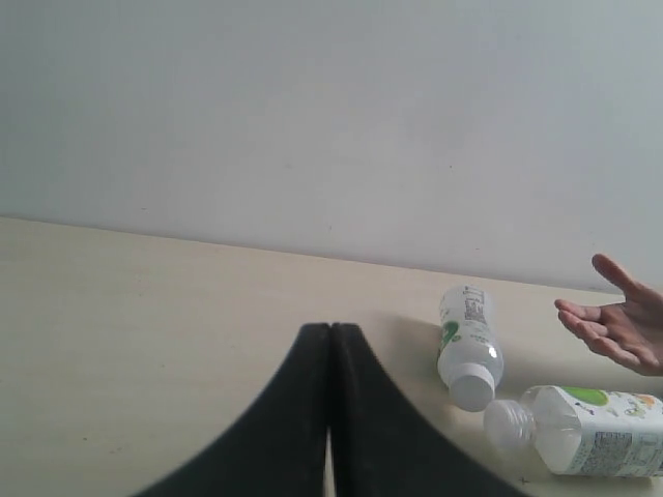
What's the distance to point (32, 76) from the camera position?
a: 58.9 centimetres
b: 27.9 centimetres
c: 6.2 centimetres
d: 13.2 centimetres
a
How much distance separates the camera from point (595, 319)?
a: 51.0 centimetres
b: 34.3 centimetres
a
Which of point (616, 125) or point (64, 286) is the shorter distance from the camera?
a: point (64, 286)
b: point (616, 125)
a
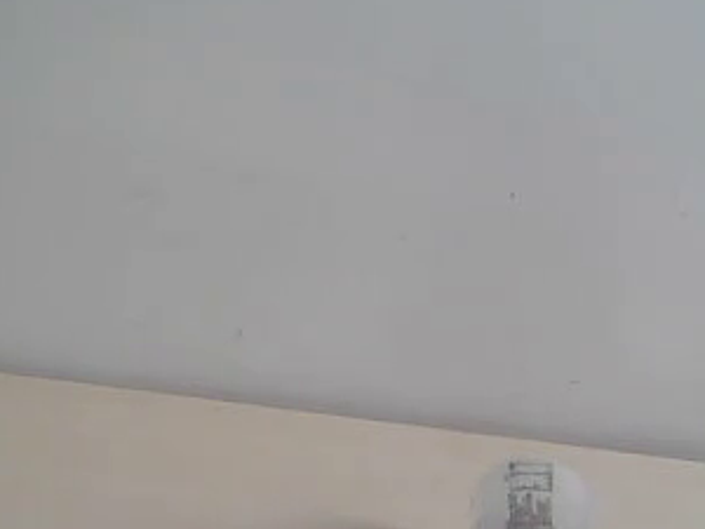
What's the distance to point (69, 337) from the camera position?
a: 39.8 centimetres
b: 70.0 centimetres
b
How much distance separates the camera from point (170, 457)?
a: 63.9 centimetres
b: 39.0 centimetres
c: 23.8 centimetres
a
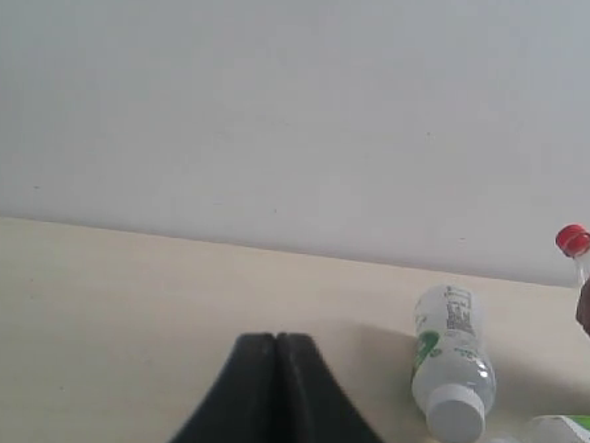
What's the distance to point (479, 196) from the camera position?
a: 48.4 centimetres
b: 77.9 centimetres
b
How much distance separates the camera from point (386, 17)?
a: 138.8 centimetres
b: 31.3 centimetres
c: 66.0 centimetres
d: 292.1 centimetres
c
